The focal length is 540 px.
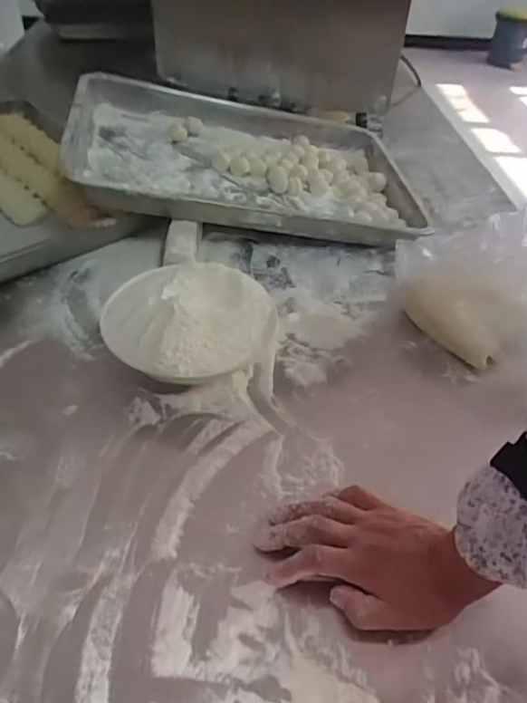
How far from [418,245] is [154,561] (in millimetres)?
529

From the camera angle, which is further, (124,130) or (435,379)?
(124,130)

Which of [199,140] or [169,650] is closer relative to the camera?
[169,650]

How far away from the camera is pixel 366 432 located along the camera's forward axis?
0.53m

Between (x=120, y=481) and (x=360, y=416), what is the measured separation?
0.24 meters

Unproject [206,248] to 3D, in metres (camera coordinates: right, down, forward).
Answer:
(-0.079, -0.144, 0.759)

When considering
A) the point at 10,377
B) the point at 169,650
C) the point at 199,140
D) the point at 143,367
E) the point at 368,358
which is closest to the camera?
the point at 169,650

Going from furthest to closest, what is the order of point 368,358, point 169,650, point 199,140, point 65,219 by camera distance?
point 199,140, point 65,219, point 368,358, point 169,650

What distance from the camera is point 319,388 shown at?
574mm

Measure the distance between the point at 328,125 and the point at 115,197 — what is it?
525 mm

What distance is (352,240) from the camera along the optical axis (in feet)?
2.48

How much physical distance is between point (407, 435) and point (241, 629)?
24.4 cm

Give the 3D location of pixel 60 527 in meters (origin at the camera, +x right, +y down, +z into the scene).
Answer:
(-0.163, 0.141, 0.433)

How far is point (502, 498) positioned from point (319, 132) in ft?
2.80

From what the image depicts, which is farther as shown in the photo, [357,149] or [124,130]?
[357,149]

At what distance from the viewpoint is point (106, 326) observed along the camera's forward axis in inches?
20.48

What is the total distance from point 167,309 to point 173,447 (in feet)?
0.43

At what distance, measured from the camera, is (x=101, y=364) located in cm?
56.5

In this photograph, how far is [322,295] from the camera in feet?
2.24

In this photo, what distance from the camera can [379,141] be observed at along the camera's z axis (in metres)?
1.01

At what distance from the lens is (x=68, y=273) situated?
2.256 feet

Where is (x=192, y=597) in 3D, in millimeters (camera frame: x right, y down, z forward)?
(-52, 181, 399)

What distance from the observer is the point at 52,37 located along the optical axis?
1528 mm
